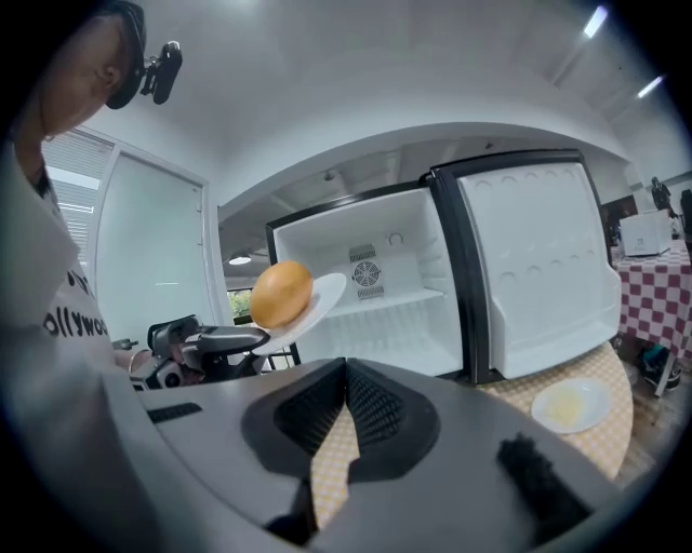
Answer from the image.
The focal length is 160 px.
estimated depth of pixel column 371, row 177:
2954 millimetres
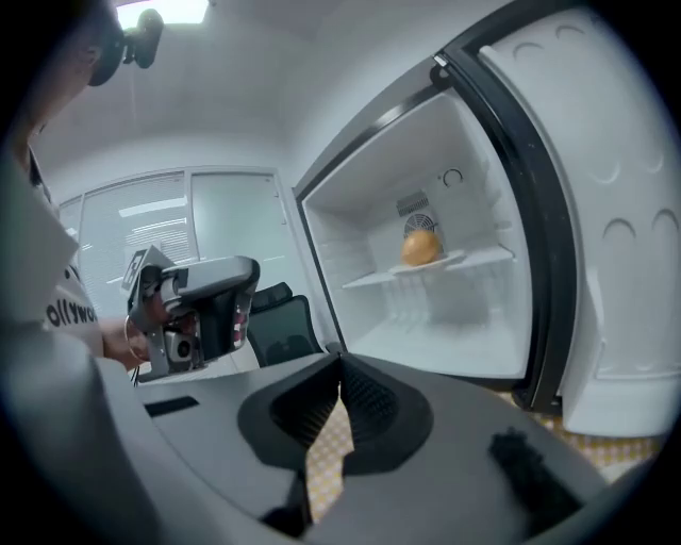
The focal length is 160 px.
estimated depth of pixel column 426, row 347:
303 millimetres
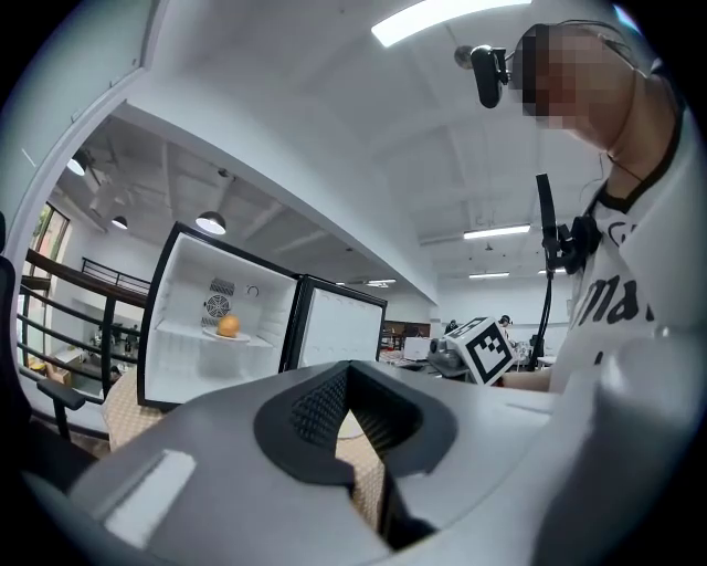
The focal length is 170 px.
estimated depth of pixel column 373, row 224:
2480 millimetres
